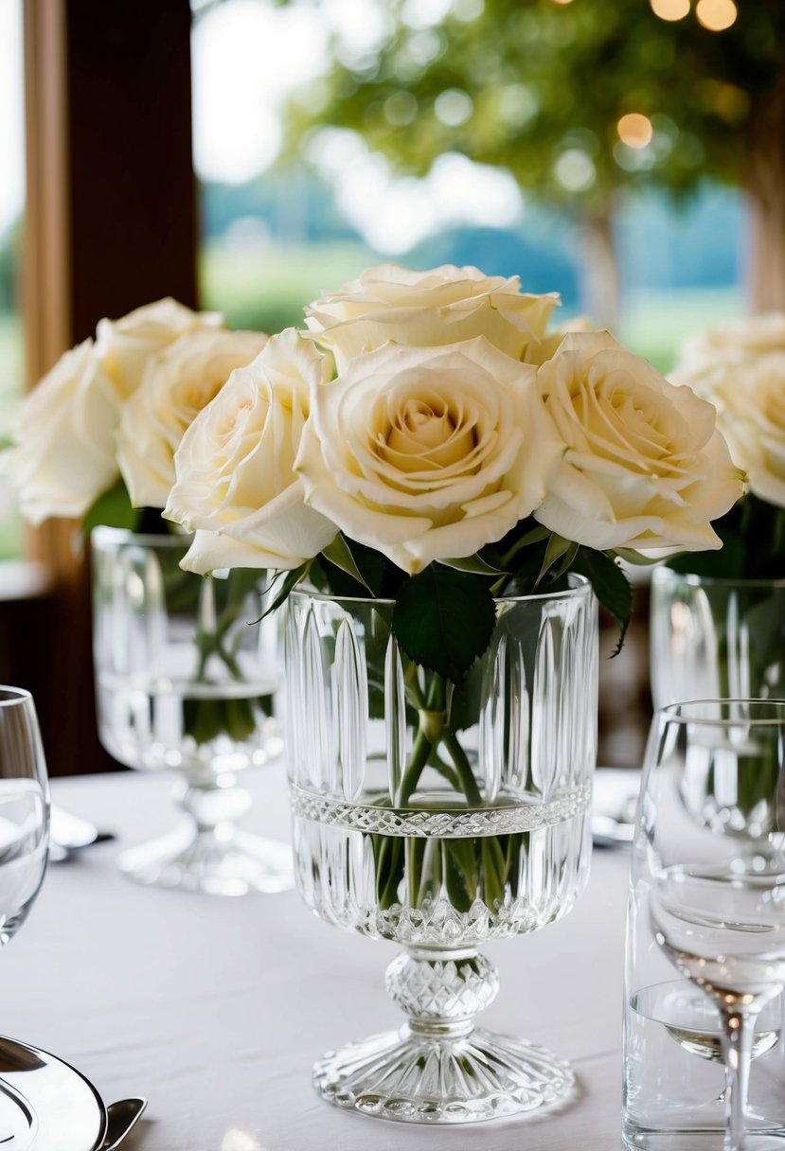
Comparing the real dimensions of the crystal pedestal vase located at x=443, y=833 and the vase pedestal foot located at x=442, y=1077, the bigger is the crystal pedestal vase.
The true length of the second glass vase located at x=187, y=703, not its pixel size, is 7.0 inches.
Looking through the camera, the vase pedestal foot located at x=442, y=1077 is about 28.8 inches away.
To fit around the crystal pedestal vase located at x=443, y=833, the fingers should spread 4.1 inches.
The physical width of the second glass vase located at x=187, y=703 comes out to 3.6 inches.
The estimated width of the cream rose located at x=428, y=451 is 3.4 inches.
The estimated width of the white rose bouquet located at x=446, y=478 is 7.6 inches.
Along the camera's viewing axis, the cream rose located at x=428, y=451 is 26.0 inches out.
